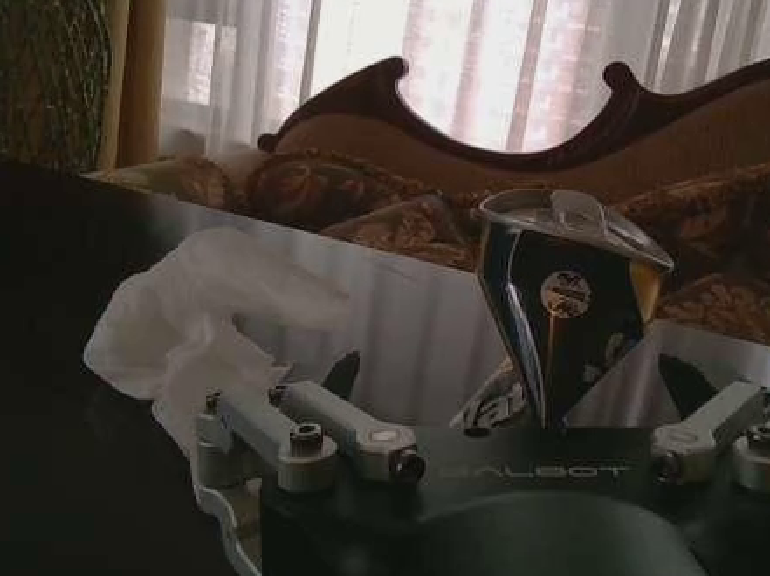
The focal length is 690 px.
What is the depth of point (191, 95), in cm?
254.7
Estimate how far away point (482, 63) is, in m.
2.216
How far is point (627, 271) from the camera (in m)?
0.166
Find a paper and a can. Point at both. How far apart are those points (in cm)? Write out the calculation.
Paper: pixel (213, 309), depth ≈ 23.6 cm
Can: pixel (556, 304), depth ≈ 16.5 cm
Offset across the image ≈ 11.1 cm
Depth offset = 23.6 − 16.5 = 7.1 cm
Straight-line distance = √(offset across the image² + depth offset²) = √(11.1² + 7.1²) = 13.2 cm
